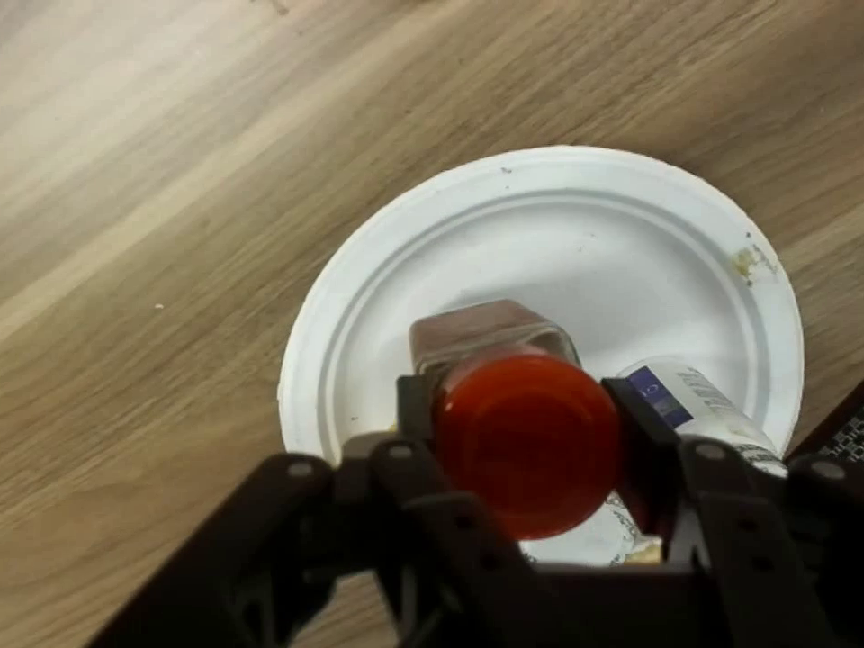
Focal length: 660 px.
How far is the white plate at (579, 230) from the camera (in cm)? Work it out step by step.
Physical size: about 19.5 cm
Edges: (302, 307), (793, 295)
Size in pixels = sqrt((793 - 302)^2 + (307 - 295)^2) = 491 px
Depth = focal length * physical size / size in pixels = 660 * 19.5 / 491 = 26.2 cm
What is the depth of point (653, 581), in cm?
9.4
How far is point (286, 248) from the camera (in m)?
0.275
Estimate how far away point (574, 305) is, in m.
0.281
